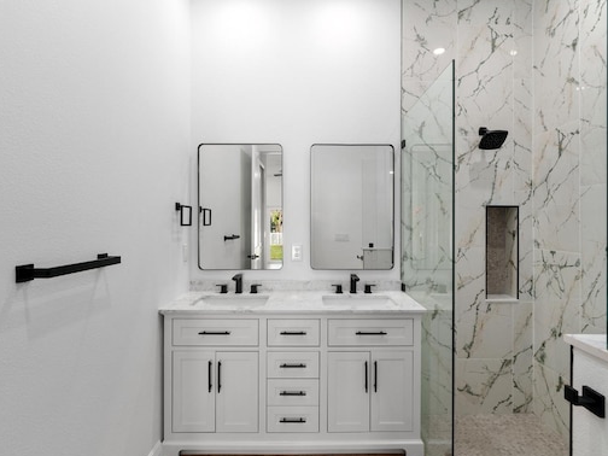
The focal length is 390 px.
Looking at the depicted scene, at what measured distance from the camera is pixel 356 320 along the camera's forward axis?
2.33 m

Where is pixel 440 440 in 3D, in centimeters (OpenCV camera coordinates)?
(71, 110, 202)

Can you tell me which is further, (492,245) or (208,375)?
(492,245)

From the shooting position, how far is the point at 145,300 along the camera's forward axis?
209 centimetres

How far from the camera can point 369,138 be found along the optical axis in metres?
2.87

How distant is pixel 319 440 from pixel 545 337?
66.7 inches

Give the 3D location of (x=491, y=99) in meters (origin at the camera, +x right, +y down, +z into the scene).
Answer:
(1.38, -0.95, 2.87)

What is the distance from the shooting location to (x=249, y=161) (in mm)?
2868

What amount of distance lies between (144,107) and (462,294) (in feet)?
7.90

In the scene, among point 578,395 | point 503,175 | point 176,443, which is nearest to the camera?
point 578,395

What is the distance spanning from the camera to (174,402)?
2.32 metres

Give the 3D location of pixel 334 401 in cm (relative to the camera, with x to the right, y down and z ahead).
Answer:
(18, 102, 232)

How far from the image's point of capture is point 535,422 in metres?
2.73

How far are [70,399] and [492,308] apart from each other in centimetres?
263

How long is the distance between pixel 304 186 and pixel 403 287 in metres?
1.04

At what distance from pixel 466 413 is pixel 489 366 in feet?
1.25

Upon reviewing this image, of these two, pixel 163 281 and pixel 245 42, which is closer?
pixel 163 281

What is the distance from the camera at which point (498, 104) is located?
9.40 feet

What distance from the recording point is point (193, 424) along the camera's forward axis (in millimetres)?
2324

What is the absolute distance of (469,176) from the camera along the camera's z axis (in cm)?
285

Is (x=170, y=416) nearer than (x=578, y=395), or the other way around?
(x=578, y=395)

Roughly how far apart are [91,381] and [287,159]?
187cm

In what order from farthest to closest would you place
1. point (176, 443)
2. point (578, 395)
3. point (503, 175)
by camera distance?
1. point (503, 175)
2. point (176, 443)
3. point (578, 395)
